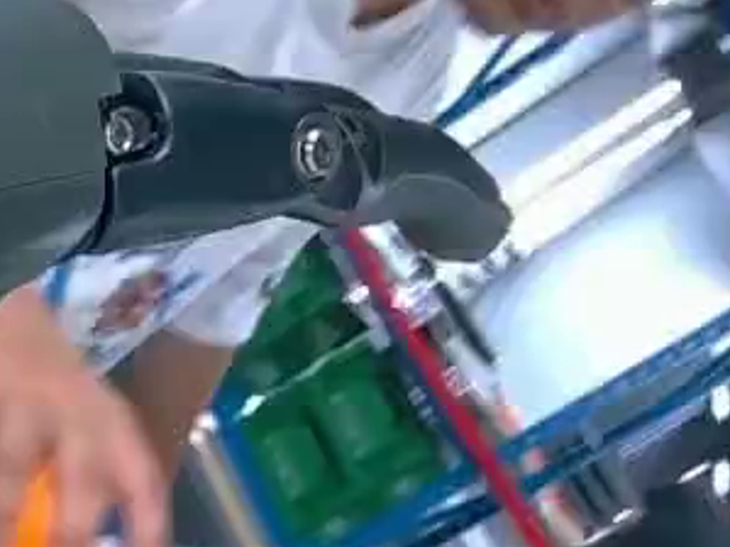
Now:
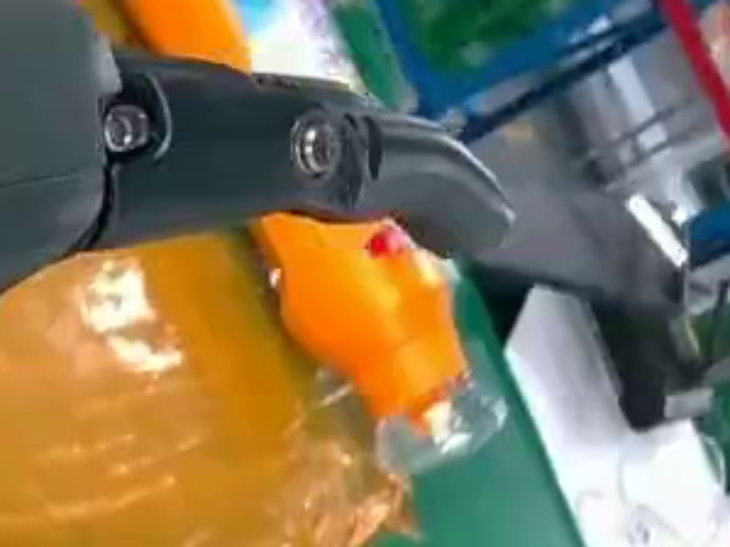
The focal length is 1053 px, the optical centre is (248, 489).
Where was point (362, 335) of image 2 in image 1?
out of view
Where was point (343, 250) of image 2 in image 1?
out of view
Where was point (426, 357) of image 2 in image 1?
out of view
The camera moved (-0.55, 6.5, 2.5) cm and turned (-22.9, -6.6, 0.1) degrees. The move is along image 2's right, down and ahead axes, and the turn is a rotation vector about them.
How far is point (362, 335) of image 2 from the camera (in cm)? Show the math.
In image 1: out of view, so can't triangulate
Estimated depth ≈ 44.3 cm
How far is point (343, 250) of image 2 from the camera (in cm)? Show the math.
In image 1: out of view, so can't triangulate
Estimated depth ≈ 43.2 cm
